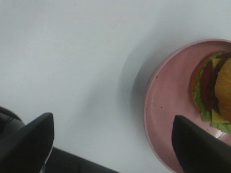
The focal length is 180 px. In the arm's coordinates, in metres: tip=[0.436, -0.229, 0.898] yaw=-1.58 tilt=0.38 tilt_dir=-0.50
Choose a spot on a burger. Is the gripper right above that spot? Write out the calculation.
Burger: at (215, 90)
Spot straight below the gripper: (96, 99)
Gap right in the image ≈ 0.149 m
Gap up in the image ≈ 0.015 m
Image right, in the arm's axes = (cos(yaw), sin(yaw)) = (cos(-1.58), sin(-1.58)) = (-0.009, -1.000)
Image up, in the arm's axes = (-sin(yaw), cos(yaw)) = (1.000, -0.009)
Move = gap right · image right + gap up · image up = 0.149 · (-0.009, -1.000) + 0.015 · (1.000, -0.009) = (0.014, -0.149) m
Target = tip + move = (0.436, -0.229) + (0.014, -0.149) = (0.450, -0.378) m
Distance to move = √(0.014² + (-0.149)²) = 0.150 m
Lined up (within 0.02 m)? 0.150 ≥ 0.02, so no
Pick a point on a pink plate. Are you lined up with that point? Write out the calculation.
Pink plate: at (166, 108)
Spot straight below the gripper: (96, 99)
Gap right in the image ≈ 0.100 m
Gap up in the image ≈ -0.014 m
Image right, in the arm's axes = (cos(yaw), sin(yaw)) = (cos(-1.58), sin(-1.58)) = (-0.009, -1.000)
Image up, in the arm's axes = (-sin(yaw), cos(yaw)) = (1.000, -0.009)
Move = gap right · image right + gap up · image up = 0.100 · (-0.009, -1.000) + (-0.014) · (1.000, -0.009) = (-0.015, -0.100) m
Target = tip + move = (0.436, -0.229) + (-0.015, -0.100) = (0.421, -0.329) m
Distance to move = √((-0.015)² + (-0.100)²) = 0.101 m
Lined up (within 0.02 m)? 0.101 ≥ 0.02, so no
